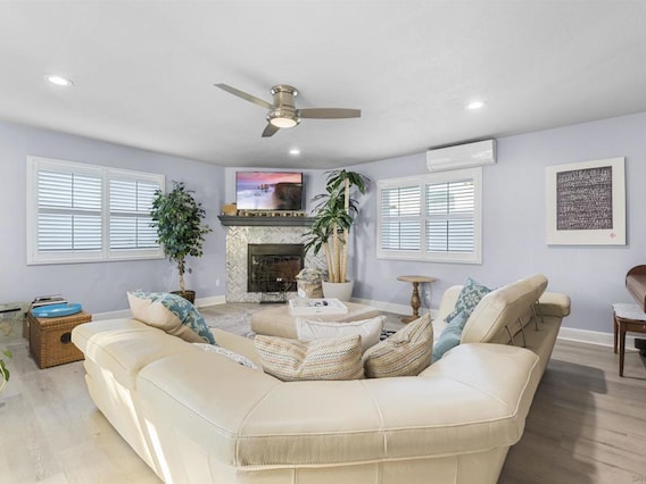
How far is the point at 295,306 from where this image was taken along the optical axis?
11.2 ft

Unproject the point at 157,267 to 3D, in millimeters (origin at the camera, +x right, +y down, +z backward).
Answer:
(-2559, 396, -5178)

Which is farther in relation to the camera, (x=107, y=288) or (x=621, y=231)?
(x=107, y=288)

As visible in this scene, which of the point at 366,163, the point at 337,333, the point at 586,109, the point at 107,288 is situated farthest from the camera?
the point at 366,163

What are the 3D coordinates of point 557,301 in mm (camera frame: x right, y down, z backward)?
(1817, 462, -2570)

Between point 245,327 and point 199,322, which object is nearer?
point 199,322

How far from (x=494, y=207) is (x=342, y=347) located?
3881 millimetres

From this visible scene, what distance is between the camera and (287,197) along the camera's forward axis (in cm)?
590

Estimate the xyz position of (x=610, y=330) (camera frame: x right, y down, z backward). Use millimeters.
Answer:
(3088, 948, -3567)

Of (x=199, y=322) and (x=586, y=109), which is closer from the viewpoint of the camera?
(x=199, y=322)

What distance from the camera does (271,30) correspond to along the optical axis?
2049mm

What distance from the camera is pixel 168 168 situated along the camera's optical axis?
525cm

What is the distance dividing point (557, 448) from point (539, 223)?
112 inches

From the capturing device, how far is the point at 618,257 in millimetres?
3510

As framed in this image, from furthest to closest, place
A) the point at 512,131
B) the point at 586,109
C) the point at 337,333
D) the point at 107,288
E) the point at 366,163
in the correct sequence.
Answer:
the point at 366,163, the point at 107,288, the point at 512,131, the point at 586,109, the point at 337,333

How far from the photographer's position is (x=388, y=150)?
4841mm

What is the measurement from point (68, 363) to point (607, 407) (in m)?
4.42

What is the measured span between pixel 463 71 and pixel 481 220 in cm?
238

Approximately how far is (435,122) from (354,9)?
2070 millimetres

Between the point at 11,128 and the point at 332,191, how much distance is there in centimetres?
406

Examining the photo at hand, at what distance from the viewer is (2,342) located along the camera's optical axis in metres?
3.69

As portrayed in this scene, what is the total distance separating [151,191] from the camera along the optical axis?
5088 millimetres

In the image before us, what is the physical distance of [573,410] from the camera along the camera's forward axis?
2248 millimetres
